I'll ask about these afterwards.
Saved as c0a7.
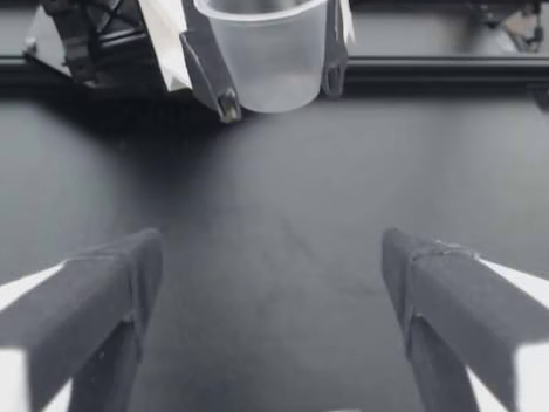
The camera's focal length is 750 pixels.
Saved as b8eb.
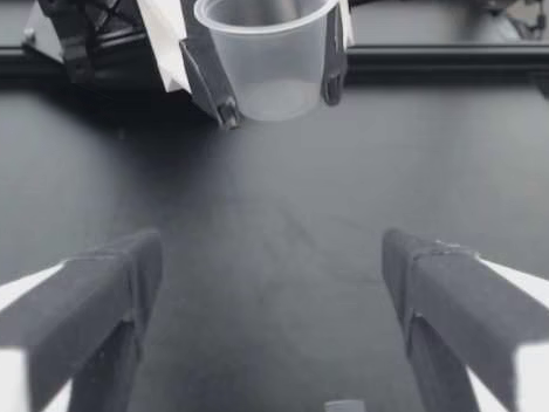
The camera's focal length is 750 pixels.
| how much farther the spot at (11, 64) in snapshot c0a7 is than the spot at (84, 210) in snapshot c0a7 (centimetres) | 11.2 |
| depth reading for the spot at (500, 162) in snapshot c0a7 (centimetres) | 51.4 |
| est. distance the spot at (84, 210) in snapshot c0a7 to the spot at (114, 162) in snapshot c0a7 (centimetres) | 5.2 |
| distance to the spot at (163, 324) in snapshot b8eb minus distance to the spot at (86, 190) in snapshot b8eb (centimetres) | -8.6 |
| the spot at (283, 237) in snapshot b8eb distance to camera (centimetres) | 43.8 |
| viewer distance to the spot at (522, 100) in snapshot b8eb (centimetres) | 56.3 |
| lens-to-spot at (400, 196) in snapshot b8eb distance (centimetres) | 46.8 |
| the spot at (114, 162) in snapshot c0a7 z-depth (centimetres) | 50.5 |
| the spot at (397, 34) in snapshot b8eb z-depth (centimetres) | 64.5 |
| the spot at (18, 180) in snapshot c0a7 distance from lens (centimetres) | 48.7 |
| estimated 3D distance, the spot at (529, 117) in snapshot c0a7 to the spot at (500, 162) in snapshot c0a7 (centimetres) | 7.1 |
